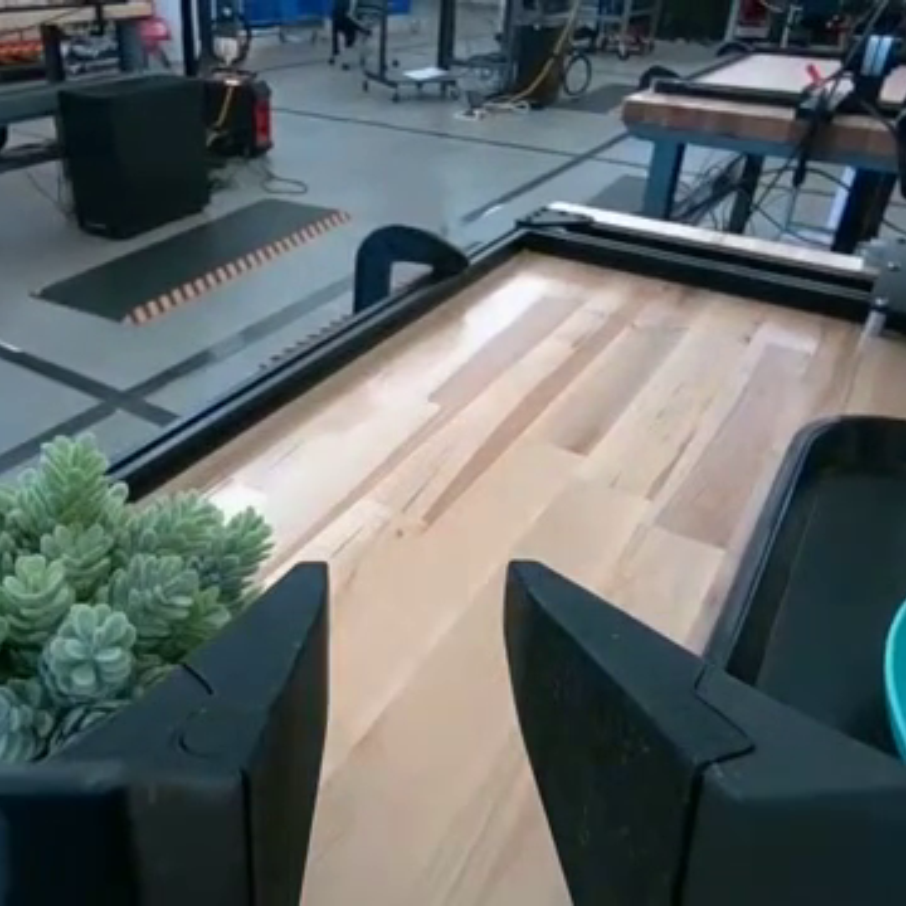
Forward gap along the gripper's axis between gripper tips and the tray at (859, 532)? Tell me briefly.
Looks like 29.8 cm.
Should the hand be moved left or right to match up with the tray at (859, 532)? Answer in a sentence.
Pretty sure it's right.
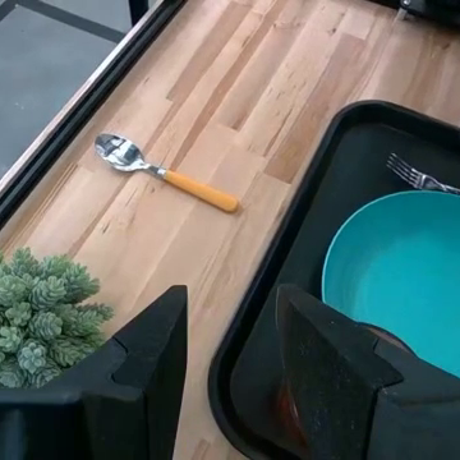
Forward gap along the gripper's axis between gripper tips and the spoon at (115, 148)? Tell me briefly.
Looks like 42.3 cm.
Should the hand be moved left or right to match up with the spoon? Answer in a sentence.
Pretty sure it's left.
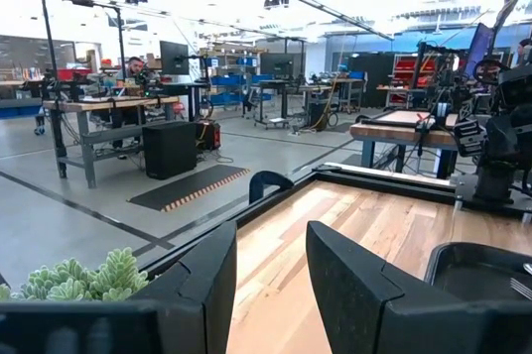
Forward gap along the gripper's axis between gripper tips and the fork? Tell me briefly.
Looks like 22.2 cm.
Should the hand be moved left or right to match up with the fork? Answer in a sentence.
Pretty sure it's right.
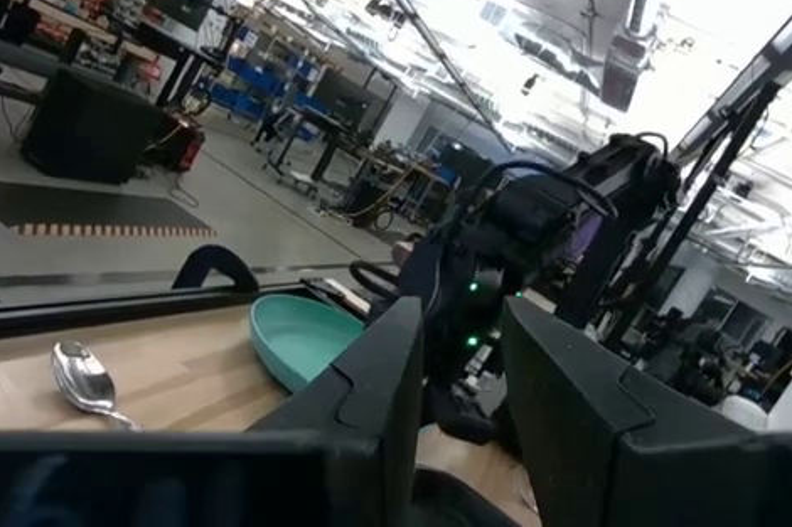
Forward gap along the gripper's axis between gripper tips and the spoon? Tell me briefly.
Looks like 23.9 cm.
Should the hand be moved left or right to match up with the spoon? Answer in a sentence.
Pretty sure it's left.
